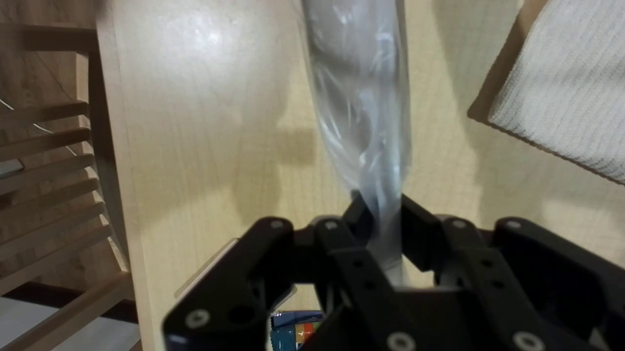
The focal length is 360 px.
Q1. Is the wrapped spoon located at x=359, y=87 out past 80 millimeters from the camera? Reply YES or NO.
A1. YES

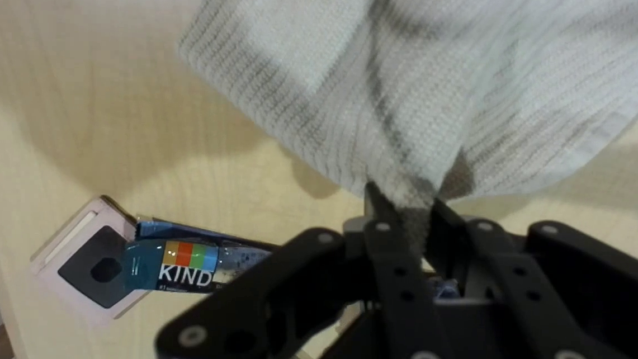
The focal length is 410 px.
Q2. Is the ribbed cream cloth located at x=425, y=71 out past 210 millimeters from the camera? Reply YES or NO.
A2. NO

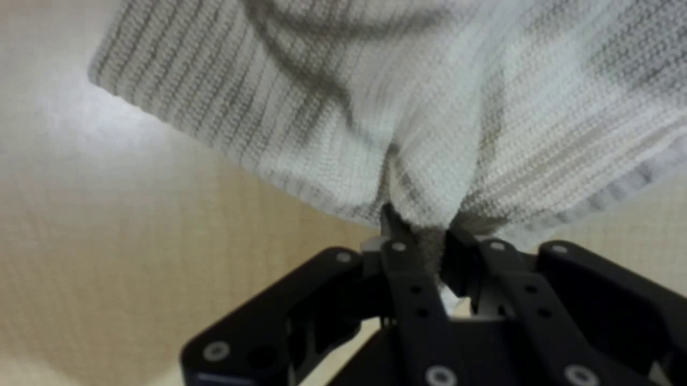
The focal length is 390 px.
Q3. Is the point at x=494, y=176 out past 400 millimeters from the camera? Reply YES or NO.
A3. NO

